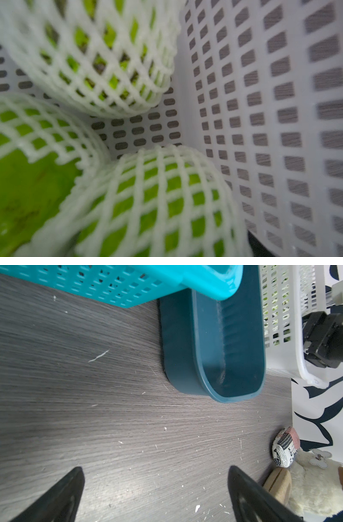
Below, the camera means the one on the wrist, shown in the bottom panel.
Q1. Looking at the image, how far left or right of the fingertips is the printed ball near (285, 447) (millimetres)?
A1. Right: 337 mm.

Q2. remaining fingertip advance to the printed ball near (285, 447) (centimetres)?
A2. 21.2 cm.

